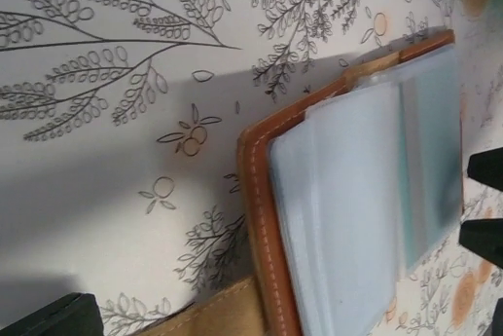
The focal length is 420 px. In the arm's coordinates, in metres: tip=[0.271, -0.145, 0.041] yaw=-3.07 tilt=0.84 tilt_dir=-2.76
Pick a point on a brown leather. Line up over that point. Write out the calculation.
Brown leather: pixel (252, 152)
Spot straight below the gripper: (202, 268)
Offset right in the picture ≈ 0.005 m
Offset up in the picture ≈ 0.035 m
Picture right, in the arm's axes = (cos(yaw), sin(yaw)) = (cos(-3.07), sin(-3.07)) = (-0.997, -0.072)
Picture up, in the arm's axes = (-sin(yaw), cos(yaw)) = (0.072, -0.997)
Move = offset right · picture right + offset up · picture up = 0.005 · (-0.997, -0.072) + 0.035 · (0.072, -0.997) = (-0.002, -0.035) m
Target = tip + move = (0.271, -0.145) + (-0.002, -0.035) = (0.269, -0.180) m
Distance to move = √((-0.002)² + (-0.035)²) = 0.035 m
Lined up already (within 0.02 m)? 0.035 ≥ 0.02, so no
